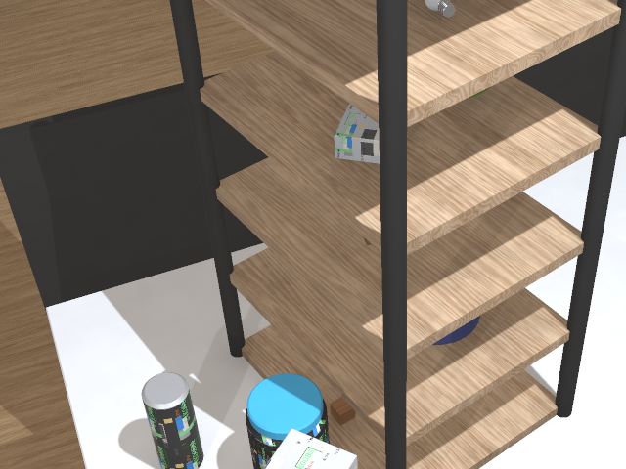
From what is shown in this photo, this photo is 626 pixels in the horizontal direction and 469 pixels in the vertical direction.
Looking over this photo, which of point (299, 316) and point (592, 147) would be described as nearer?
point (592, 147)

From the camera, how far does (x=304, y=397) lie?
3.533 feet

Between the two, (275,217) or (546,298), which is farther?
(546,298)

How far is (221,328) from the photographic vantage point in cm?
136.3

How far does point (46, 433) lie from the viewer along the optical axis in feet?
6.935

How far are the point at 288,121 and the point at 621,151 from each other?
799 millimetres

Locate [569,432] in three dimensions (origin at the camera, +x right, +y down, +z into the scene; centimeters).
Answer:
(30.8, 23.7, 120.1)

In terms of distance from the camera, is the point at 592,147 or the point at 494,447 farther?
the point at 494,447

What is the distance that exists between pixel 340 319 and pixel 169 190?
51.4 centimetres

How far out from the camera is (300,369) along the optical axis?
1.281 metres

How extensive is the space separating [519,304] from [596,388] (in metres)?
0.182

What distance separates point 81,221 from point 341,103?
0.668m

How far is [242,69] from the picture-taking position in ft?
3.513

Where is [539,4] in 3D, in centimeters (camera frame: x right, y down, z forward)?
(19.6, -20.0, 86.9)

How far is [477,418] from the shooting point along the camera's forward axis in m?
1.206

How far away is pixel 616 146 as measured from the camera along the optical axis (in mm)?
949

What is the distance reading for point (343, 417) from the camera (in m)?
1.203

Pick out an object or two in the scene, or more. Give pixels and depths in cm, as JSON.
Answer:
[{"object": "cube", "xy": [341, 411], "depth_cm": 119.8}]
